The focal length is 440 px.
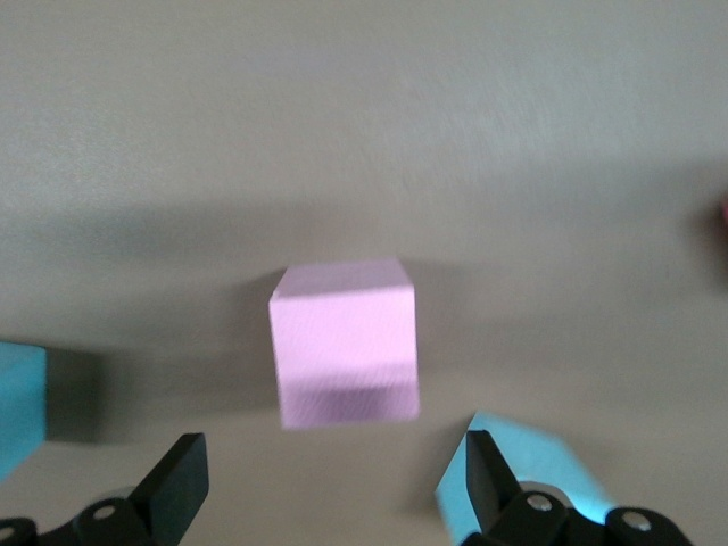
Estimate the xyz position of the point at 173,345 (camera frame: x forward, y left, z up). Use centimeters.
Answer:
(24.6, 10.8, -4.0)

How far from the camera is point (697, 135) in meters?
0.238

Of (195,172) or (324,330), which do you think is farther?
(195,172)

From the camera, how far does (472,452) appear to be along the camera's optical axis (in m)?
0.138

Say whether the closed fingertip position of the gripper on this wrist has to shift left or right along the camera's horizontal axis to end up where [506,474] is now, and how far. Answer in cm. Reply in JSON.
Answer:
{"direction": "right", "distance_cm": 4.9}

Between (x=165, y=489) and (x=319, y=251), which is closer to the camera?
(x=165, y=489)

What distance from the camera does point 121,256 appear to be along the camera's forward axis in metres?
0.233

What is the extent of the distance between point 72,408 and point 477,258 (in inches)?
9.68

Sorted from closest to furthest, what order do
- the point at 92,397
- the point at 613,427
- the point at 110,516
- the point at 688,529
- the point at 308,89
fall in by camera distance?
the point at 110,516 → the point at 308,89 → the point at 92,397 → the point at 613,427 → the point at 688,529

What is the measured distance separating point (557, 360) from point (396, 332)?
0.125 m

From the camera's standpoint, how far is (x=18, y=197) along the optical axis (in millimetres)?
224

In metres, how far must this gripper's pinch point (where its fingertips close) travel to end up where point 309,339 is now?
0.045

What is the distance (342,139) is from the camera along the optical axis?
22.7 cm

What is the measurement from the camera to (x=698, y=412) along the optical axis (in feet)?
0.905

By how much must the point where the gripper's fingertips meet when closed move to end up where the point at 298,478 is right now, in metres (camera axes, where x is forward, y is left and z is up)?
(0.105, 0.031, -0.065)

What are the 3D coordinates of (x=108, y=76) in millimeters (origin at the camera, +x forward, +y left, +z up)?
(214, 127, 97)

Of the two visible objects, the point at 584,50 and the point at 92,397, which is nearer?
the point at 584,50

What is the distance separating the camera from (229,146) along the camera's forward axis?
225 mm

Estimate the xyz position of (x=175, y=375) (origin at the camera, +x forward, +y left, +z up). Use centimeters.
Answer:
(25.0, 10.9, -5.8)

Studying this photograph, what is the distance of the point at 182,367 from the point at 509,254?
7.68 inches

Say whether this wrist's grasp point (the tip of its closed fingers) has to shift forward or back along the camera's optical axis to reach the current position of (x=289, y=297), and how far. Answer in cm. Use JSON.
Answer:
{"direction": "forward", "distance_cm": 2.7}

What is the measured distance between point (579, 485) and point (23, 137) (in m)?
0.338

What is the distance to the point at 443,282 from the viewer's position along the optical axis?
9.73 inches

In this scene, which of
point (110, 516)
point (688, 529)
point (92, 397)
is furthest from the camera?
point (688, 529)

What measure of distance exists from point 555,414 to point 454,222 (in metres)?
0.137

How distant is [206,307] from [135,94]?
0.372 feet

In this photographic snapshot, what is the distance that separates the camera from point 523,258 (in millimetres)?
247
